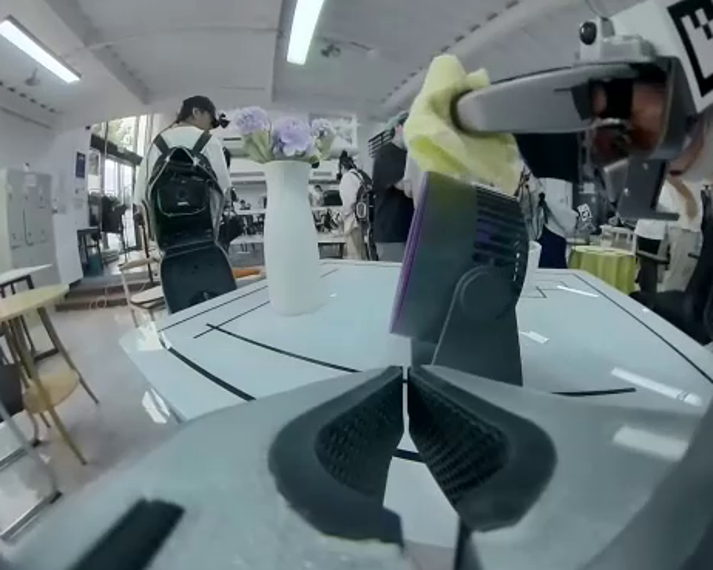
Quick one: depth of the spot at pixel <221, 73>? Give it in mm.

Around 2103 millimetres.

Quick one: depth of the dark fan at <459, 272>? Give it in mm.

Around 130 millimetres.

Quick one: depth of the spot at pixel <608, 300>? Give it in mm.

Around 280 millimetres.

Quick one: depth of the spot at pixel <486, 272>? Give it in mm.

Around 119 millimetres.

Quick one: depth of the spot at pixel <528, 314>? Give it in mm.

Around 304 millimetres.

